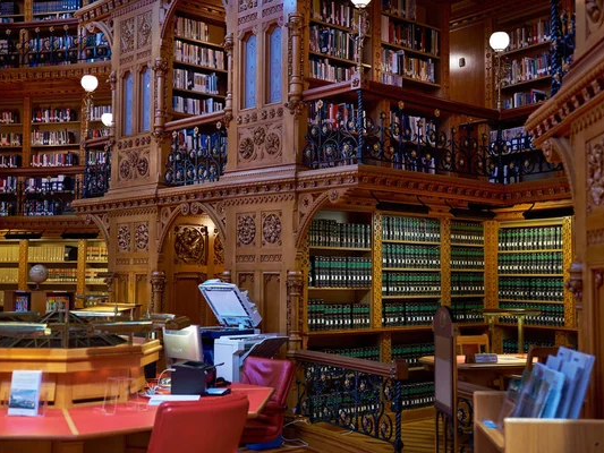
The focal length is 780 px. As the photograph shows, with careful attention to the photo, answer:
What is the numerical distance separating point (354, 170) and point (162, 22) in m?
4.18

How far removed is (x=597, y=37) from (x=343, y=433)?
14.7ft

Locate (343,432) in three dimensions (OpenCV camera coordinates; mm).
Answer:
(376, 1842, 7029)

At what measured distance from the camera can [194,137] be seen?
30.6ft

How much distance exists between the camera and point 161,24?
979 cm

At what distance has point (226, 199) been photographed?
8552 millimetres

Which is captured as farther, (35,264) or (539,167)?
(35,264)

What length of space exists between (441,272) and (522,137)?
5.86 ft

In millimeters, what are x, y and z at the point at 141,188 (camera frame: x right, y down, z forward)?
(-2026, -478, 9868)

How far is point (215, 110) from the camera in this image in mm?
10457

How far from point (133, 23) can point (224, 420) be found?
7.83 metres

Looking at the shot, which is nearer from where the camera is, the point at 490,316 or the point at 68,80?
the point at 490,316

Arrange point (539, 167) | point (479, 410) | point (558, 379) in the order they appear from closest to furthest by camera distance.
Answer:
1. point (558, 379)
2. point (479, 410)
3. point (539, 167)

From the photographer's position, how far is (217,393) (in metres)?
4.69

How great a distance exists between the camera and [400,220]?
881 centimetres

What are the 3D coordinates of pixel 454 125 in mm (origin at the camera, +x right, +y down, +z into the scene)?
(1677, -1112, 8608)

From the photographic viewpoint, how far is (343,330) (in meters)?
8.10

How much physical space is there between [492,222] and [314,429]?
12.5 ft

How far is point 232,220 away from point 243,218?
16cm

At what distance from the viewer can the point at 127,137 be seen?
33.8 feet

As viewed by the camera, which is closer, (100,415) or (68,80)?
(100,415)

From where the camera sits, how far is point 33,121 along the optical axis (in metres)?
13.7

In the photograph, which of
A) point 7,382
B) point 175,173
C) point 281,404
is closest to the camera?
point 7,382
